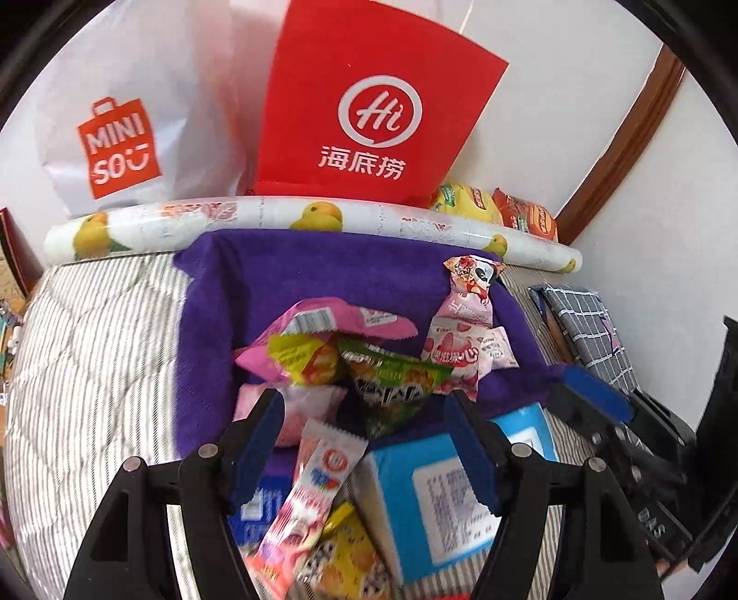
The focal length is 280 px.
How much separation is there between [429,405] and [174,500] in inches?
8.08

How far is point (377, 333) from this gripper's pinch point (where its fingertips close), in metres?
0.056

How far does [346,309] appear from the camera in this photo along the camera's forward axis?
0.595ft

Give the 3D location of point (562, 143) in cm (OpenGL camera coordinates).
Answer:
(40.3, 35.9, -38.3)

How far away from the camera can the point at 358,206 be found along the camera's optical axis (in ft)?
0.905

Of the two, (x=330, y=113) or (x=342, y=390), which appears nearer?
(x=342, y=390)

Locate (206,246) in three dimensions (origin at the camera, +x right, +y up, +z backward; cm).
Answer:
(-13.9, 6.5, -21.6)

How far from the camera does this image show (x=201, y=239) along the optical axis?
0.223m

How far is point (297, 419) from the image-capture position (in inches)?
6.38

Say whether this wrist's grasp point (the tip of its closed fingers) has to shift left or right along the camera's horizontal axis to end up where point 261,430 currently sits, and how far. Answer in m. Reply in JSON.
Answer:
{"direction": "left", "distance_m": 0.034}

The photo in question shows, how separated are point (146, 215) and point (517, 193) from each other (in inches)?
24.99

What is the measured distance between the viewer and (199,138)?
19.1 centimetres

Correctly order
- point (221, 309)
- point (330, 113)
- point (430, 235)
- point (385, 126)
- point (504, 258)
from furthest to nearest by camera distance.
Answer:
point (504, 258) > point (430, 235) > point (385, 126) > point (330, 113) > point (221, 309)

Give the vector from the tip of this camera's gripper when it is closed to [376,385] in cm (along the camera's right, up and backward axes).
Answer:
(0.8, -0.8, -5.1)

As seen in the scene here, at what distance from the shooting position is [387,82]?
197mm

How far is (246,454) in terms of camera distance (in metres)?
0.073

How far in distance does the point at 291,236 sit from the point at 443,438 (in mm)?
219

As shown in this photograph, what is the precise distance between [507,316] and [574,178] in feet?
1.603

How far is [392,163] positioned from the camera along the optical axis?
28.3cm

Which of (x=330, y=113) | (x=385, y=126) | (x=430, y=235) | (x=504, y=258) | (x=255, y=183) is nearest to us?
(x=330, y=113)

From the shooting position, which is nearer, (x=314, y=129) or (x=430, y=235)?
(x=314, y=129)

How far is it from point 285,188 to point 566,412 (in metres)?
0.327

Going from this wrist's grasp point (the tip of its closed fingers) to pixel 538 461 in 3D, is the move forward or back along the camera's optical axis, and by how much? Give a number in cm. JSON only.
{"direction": "back", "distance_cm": 6.6}

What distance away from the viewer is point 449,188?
0.386 m

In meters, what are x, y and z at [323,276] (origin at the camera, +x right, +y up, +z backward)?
(-0.041, 0.045, -0.281)

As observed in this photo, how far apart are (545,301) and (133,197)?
1.775ft

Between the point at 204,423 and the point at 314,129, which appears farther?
the point at 314,129
